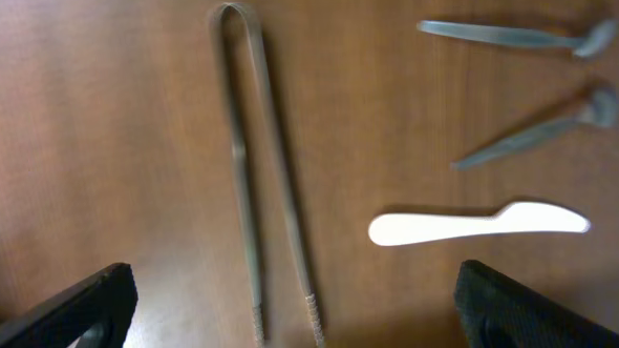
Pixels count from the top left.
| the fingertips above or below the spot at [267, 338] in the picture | Above. |
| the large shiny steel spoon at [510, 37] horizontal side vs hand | Right. |
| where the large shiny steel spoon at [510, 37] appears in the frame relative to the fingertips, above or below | Above. |
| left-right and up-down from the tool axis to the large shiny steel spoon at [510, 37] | Right 13.7 centimeters, up 4.7 centimeters. |
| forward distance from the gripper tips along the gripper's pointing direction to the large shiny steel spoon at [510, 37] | 15.8 centimeters. |
